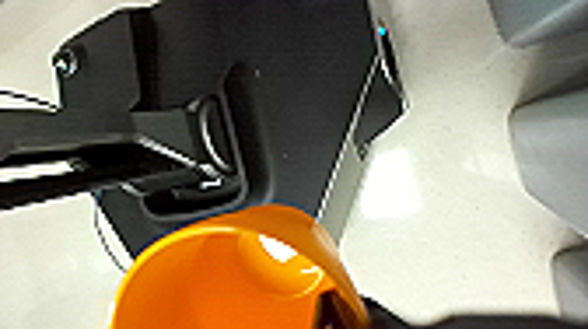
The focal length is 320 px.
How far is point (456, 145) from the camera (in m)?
0.68
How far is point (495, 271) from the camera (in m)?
0.68
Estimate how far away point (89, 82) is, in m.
0.63
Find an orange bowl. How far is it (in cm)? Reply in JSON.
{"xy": [236, 274], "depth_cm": 18.0}
